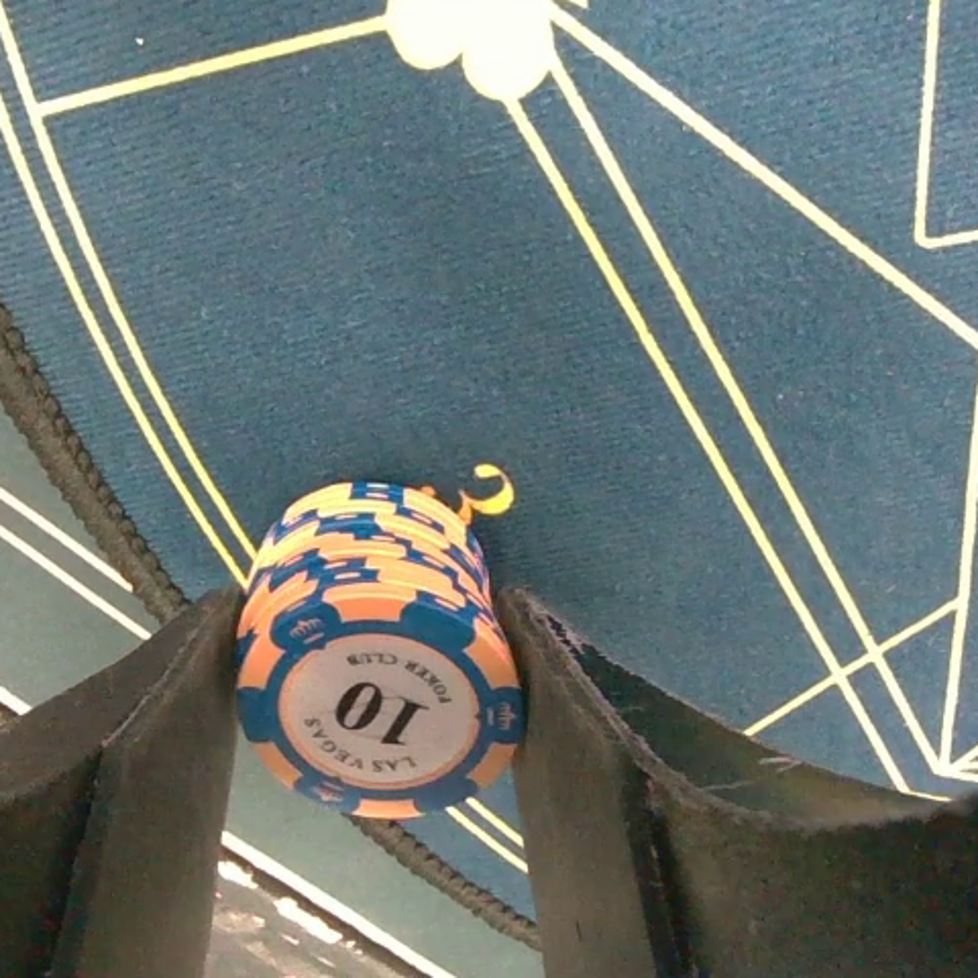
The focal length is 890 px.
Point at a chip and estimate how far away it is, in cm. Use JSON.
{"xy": [382, 687], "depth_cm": 12.0}
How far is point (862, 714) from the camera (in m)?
0.163
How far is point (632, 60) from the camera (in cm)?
11.5
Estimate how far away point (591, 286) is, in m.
0.130
